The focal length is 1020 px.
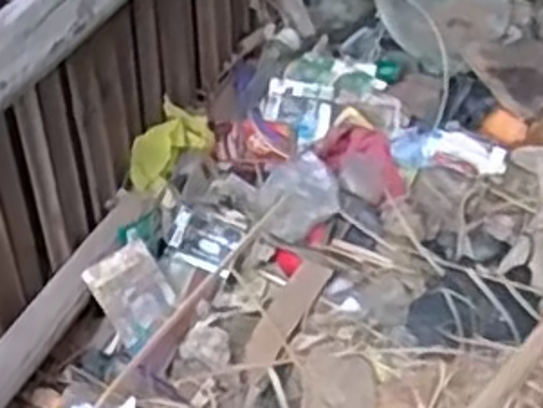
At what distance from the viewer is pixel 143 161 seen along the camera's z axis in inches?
42.61

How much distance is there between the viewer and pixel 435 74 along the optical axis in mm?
1269

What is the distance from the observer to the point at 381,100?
3.929ft

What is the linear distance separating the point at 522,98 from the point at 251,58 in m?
0.32

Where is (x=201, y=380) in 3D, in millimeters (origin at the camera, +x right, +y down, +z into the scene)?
(-68, 170, 986)

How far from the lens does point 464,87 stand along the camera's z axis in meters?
1.19

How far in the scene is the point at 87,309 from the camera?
100.1 centimetres

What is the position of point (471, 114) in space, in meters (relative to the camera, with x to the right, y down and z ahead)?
(0.226, -0.101, 1.179)

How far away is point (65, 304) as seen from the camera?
964 millimetres

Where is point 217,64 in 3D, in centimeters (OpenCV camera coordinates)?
(-6.5, -16.8, 122.5)

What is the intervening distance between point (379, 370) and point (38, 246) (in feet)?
1.13

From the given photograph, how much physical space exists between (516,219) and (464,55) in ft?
0.81

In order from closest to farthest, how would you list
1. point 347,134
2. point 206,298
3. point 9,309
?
1. point 9,309
2. point 206,298
3. point 347,134

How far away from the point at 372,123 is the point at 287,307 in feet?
0.87

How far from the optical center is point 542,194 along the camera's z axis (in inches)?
42.81

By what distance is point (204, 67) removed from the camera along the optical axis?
47.54 inches

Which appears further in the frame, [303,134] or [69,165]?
[303,134]

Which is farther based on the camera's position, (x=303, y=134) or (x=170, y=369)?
(x=303, y=134)

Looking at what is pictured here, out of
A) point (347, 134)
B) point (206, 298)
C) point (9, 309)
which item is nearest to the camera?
point (9, 309)

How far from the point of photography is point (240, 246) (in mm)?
1045

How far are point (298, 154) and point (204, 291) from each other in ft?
0.64

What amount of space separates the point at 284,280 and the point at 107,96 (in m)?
0.26

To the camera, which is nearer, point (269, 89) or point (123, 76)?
point (123, 76)
